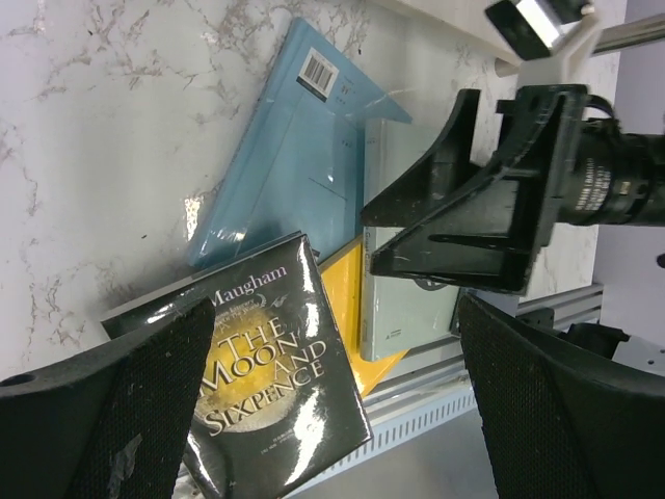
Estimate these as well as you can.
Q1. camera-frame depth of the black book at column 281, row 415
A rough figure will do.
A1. 334 millimeters

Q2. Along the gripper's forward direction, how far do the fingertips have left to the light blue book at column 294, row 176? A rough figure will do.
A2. 185 millimeters

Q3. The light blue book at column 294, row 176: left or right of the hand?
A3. Left

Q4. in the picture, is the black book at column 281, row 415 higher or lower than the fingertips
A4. Lower

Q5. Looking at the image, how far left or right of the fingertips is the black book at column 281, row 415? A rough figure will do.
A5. Left: 45 millimeters

